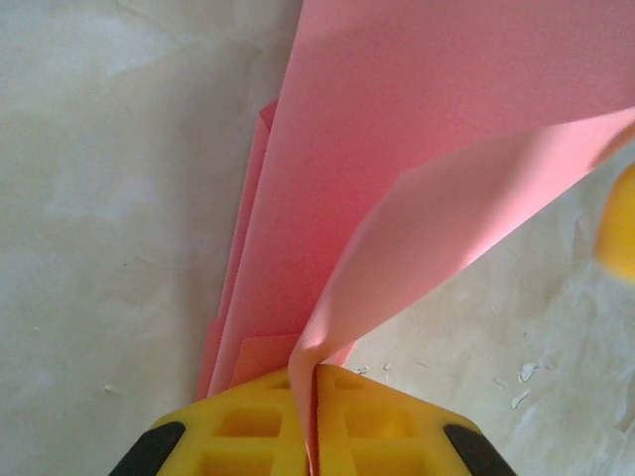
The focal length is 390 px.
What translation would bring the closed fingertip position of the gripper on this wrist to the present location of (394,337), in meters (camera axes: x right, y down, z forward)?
(0.022, -0.007, 0.015)

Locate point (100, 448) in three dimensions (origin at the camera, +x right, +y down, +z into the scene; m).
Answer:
(-0.040, 0.040, 0.074)

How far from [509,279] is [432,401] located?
0.161ft

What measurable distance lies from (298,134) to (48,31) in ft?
0.156

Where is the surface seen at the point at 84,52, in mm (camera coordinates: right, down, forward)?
(-40, -33, 68)

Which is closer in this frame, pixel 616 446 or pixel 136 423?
pixel 136 423

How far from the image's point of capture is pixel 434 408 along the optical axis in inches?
2.75

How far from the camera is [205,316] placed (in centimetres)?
8.2

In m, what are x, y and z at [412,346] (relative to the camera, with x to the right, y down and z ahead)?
(0.029, 0.030, 0.112)

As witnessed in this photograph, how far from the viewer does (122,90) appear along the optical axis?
7.1 cm

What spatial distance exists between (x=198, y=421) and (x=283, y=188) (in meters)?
0.048

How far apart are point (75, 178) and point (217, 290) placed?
0.034 m

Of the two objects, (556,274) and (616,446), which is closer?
(556,274)

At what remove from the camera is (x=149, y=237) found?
2.97 inches

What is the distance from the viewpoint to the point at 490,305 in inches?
5.04

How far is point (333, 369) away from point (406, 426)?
22 millimetres

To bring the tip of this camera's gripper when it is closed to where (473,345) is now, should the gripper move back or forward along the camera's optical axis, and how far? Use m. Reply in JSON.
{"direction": "forward", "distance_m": 0.032}

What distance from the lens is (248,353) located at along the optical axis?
8.2 centimetres

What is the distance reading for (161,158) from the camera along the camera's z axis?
7.5 centimetres

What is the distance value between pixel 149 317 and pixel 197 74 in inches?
1.93

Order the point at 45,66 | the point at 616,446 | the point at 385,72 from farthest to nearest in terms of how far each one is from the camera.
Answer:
the point at 616,446 > the point at 385,72 > the point at 45,66

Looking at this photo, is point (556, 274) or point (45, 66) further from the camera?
point (556, 274)

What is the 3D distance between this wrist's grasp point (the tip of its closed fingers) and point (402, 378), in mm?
31

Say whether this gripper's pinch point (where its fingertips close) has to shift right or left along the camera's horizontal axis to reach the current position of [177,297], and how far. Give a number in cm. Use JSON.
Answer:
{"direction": "left", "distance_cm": 2.8}

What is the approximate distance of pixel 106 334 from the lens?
7.3cm

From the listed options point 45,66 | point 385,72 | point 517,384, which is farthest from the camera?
point 517,384

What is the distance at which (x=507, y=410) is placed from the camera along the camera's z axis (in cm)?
13.7
